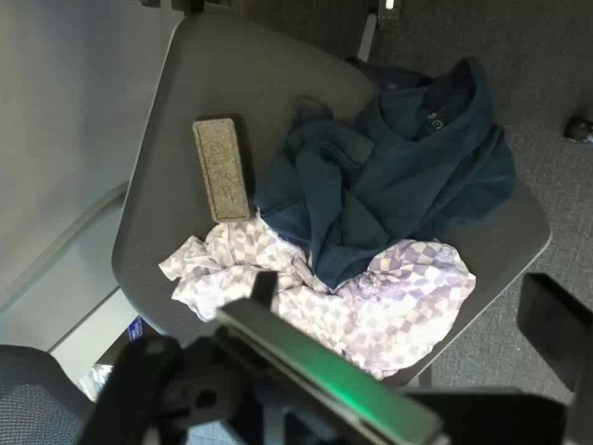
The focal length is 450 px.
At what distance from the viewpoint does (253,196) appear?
1.664ft

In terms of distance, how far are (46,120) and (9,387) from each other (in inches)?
15.88

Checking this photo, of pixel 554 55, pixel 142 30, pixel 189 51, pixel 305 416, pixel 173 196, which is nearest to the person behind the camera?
pixel 305 416

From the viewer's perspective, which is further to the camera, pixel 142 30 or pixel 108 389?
pixel 142 30

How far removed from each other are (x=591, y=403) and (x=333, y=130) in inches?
16.32

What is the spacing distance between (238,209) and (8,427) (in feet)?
1.098

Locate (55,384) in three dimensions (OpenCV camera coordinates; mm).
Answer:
(-285, 193, 551)

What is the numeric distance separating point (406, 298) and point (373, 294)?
0.039 m

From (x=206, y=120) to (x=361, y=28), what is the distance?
827mm

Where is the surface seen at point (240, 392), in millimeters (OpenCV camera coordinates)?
(-14, 42, 113)

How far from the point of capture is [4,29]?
611mm

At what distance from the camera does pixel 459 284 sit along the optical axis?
1.664ft

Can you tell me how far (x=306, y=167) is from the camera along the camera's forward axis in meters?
0.470

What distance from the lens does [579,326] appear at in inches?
4.89

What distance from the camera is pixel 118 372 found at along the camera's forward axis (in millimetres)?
97

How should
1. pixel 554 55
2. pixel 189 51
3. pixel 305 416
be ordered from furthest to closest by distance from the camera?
1. pixel 554 55
2. pixel 189 51
3. pixel 305 416

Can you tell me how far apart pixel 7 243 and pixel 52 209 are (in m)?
0.097

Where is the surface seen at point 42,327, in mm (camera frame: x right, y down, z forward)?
(-405, 168, 743)

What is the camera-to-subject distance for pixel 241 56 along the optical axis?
49.1 cm

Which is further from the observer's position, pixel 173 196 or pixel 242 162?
pixel 173 196

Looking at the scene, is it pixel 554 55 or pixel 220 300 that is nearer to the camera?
pixel 220 300

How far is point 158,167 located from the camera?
56.4 cm

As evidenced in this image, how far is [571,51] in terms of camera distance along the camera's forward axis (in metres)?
1.080
